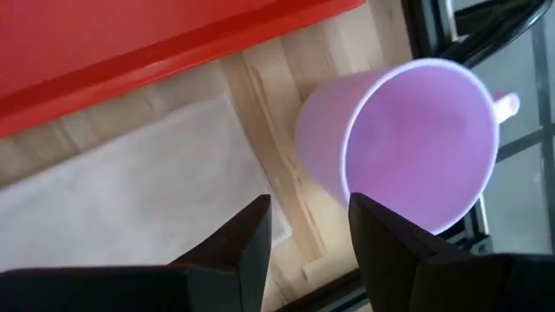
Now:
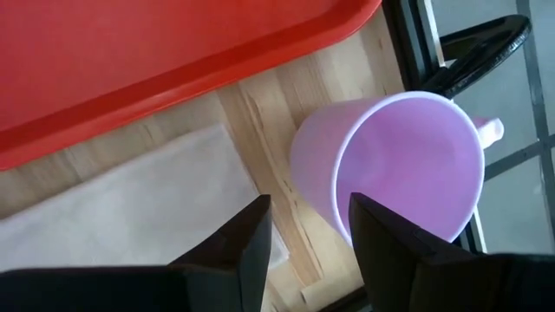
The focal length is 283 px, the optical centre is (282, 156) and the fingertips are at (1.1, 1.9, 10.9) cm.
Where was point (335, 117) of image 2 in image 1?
[342, 90]
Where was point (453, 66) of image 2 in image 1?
[467, 40]
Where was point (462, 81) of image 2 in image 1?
[476, 55]
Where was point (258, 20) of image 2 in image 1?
out of view
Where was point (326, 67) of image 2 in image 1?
[333, 38]
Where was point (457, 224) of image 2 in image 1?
[463, 205]
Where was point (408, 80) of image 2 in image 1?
[418, 54]
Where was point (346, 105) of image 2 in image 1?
[354, 76]
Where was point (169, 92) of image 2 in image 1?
[170, 59]
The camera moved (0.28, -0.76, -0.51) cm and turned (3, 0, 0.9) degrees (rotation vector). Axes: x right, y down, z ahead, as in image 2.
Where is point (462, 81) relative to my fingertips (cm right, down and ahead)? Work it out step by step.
Match in image 1: (476, 55)
Lens distortion: small
Corrected for the turn = (476, 55) rotated by (-3, 0, -0.9) degrees = (471, 68)
Disparity in y = 68 - 81 = -13 px
Pixels from centre = 68 - 156 = -88 px
Depth = (focal length * move down - pixels from centre * move ahead) / disparity = (283 * (-0.76) - (-88) * (-0.51)) / (-13) = (-215.08 - 44.88) / (-13) = -259.96 / (-13) = 20.0 cm
Right of the camera ~ 12.9 cm
Down from the camera ~ -5.4 cm
From the fingertips = (right, down, depth) - fingertips = (12.9, -5.4, 20.0) - (1.1, 1.9, 10.9) = (11.8, -7.3, 9.1) cm
Between the fingers? no
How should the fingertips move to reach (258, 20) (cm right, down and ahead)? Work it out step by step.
Match in image 1: out of view, so can't triangulate
Depth ~ 19.3 cm
Right of the camera = (x - centre x) * depth / focal length = (258 - 282) * 19.3 / 283 = -1.6 cm
Down from the camera = (y - centre y) * depth / focal length = (20 - 156) * 19.3 / 283 = -9.3 cm
From the fingertips = (right, down, depth) - fingertips = (-1.6, -9.3, 19.3) - (1.1, 1.9, 10.9) = (-2.7, -11.2, 8.4) cm
Between the fingers? no
